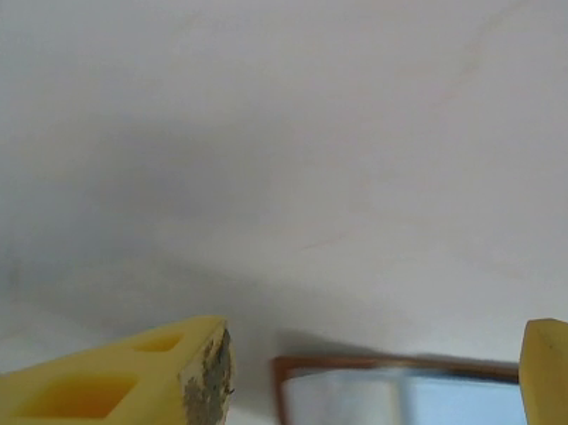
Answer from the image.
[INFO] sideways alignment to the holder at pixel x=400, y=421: 14 millimetres to the right.
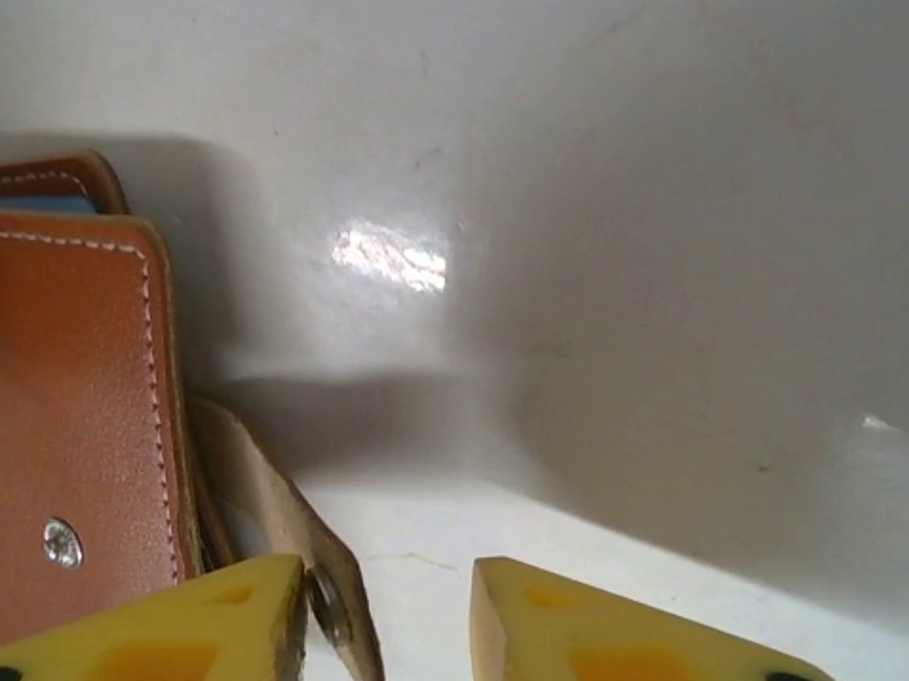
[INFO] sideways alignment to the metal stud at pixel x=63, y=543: 55 millimetres to the left.
